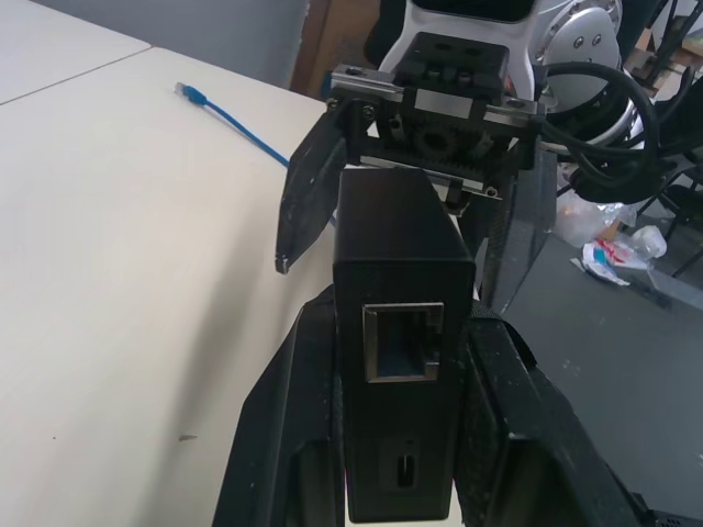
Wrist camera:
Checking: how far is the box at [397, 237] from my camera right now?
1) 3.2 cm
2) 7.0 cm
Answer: 2
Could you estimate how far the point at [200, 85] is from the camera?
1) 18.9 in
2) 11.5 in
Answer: 1
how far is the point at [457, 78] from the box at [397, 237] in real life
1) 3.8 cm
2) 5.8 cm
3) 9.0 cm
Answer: 3
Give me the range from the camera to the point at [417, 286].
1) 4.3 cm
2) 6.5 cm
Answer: 2
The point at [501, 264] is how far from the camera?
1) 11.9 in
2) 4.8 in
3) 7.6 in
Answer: 2
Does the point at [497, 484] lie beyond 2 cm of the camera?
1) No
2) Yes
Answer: 2
